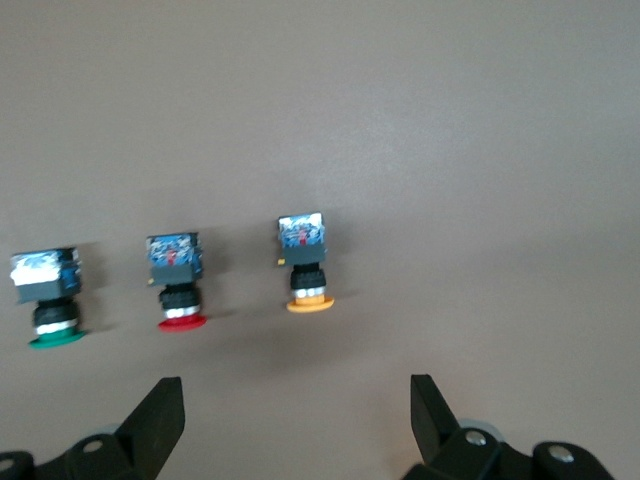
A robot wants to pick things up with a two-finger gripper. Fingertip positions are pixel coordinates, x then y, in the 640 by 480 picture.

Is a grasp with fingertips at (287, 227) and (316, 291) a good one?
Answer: No

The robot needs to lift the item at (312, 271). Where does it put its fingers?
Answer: [[267, 264], [337, 255]]

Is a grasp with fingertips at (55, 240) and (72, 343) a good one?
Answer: Yes

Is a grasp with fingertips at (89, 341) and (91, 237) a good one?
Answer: No

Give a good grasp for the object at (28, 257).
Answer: [[48, 241], [71, 344]]

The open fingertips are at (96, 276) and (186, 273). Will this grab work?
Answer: No

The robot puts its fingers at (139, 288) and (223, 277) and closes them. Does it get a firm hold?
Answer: Yes

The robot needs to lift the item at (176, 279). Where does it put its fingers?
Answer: [[145, 282], [215, 275]]

